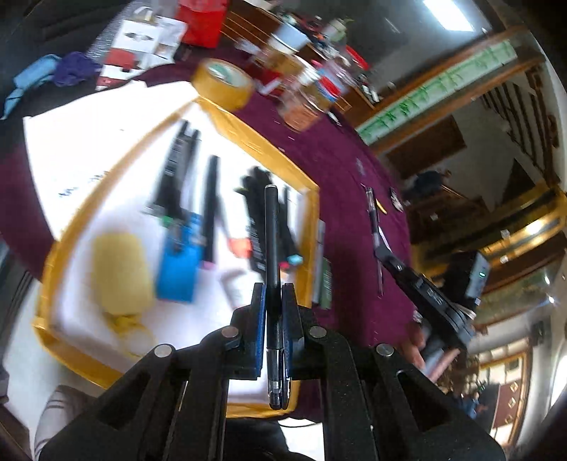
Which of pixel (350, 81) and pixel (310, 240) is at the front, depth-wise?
pixel (310, 240)
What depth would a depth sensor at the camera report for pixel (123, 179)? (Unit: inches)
6.8 in
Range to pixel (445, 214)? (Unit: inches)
111.3 in
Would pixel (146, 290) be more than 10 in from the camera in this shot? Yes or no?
no
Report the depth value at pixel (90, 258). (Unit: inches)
5.2 in
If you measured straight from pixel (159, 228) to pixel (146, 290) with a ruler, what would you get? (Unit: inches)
2.5 in
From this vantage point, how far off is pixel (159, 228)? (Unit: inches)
7.4 in
